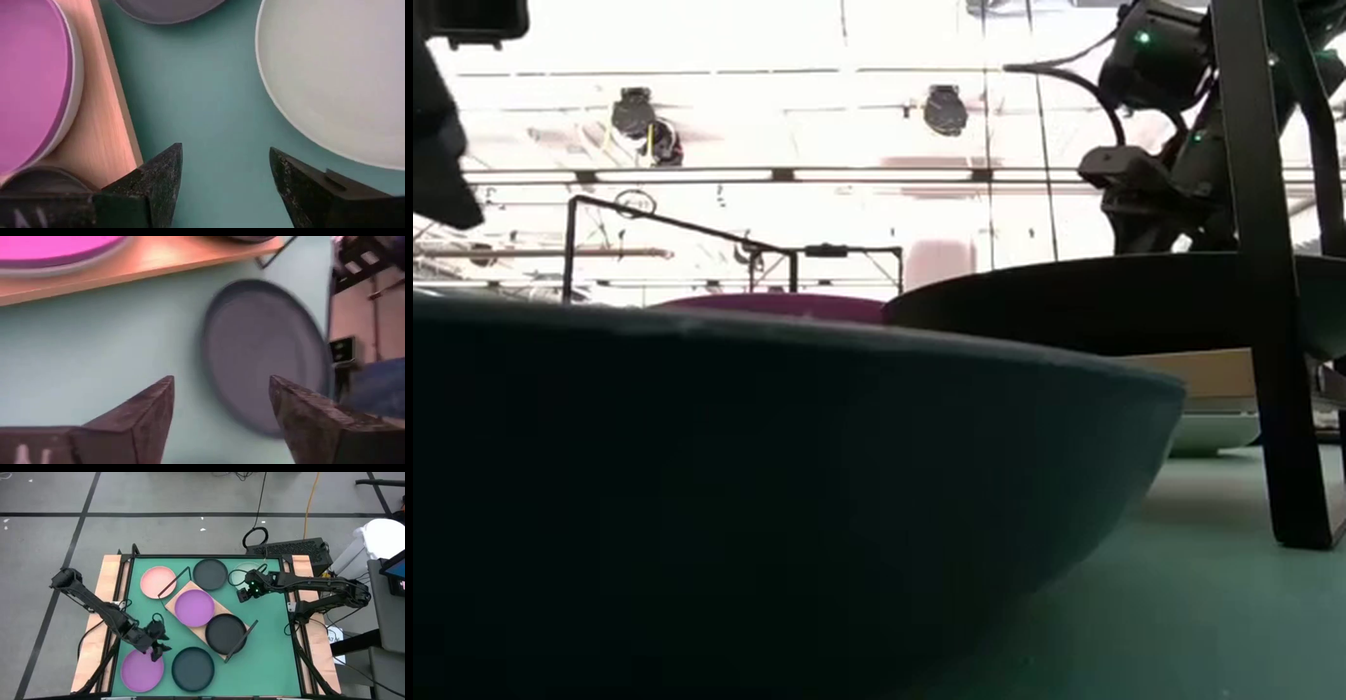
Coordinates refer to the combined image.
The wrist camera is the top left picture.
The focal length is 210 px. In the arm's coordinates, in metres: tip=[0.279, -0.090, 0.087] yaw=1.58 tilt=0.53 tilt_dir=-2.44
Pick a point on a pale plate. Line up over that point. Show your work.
Pale plate: at (335, 76)
Going straight down, the gripper lands at: (248, 138)
Offset right in the image ≈ 0.073 m
Offset up in the image ≈ 0.054 m
Image right, in the arm's axes = (cos(yaw), sin(yaw)) = (cos(1.58), sin(1.58)) = (-0.009, 1.000)
Image up, in the arm's axes = (-sin(yaw), cos(yaw)) = (-1.000, -0.009)
Move = offset right × image right + offset up × image up = 0.073 × (-0.009, 1.000) + 0.054 × (-1.000, -0.009) = (-0.055, 0.073) m
Goal = tip + move = (0.279, -0.090) + (-0.055, 0.073) = (0.224, -0.017) m
Length of the move = √((-0.055)² + 0.073²) = 0.091 m
Lined up before moving (within 0.02 m)? 0.091 ≥ 0.02, so no
